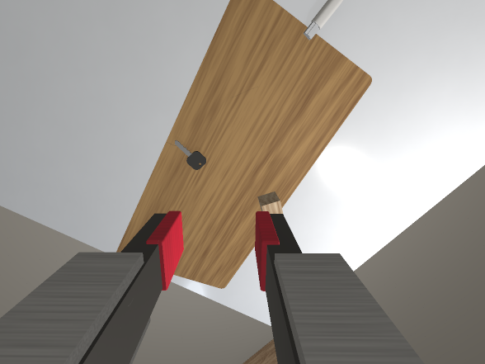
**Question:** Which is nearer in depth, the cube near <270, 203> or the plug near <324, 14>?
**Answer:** plug

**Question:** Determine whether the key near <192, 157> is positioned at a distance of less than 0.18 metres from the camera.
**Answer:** No

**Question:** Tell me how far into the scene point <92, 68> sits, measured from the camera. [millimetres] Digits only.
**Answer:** 265

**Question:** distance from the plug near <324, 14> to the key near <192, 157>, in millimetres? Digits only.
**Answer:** 249

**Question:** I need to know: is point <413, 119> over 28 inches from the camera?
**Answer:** No

